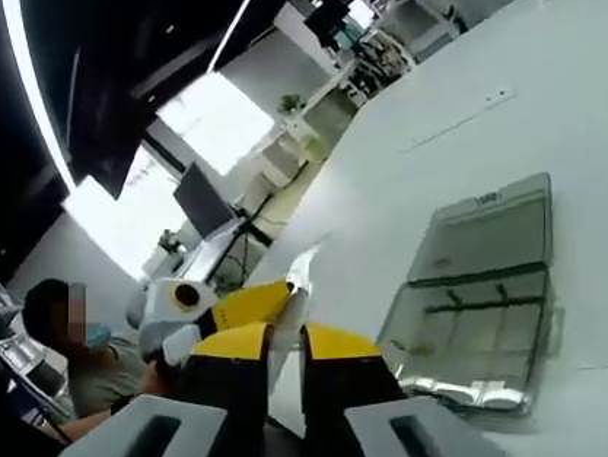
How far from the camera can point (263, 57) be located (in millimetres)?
5161

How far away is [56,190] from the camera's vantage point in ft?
10.581

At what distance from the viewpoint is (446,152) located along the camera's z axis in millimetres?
501

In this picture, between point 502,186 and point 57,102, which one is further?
point 57,102

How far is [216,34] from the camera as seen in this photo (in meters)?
3.972

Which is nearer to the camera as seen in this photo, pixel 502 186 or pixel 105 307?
pixel 502 186

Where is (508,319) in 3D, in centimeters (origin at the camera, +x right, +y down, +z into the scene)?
(18.7, 8.9, 22.8)

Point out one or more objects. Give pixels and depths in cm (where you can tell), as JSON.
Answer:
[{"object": "fixture", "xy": [481, 300], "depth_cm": 26.1}, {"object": "white table", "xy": [601, 51]}]

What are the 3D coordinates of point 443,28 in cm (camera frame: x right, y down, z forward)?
(101.5, -132.5, 163.1)

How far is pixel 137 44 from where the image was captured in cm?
270.0

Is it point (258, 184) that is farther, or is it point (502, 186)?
point (258, 184)

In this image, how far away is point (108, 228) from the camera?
12.184ft

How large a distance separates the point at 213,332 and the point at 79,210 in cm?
460.5

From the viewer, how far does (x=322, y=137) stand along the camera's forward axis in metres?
4.037

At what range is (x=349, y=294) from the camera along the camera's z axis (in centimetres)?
46.8

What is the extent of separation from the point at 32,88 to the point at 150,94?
280.5 centimetres

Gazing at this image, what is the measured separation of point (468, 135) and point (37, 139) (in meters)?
3.727

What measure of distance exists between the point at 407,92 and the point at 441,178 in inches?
23.20
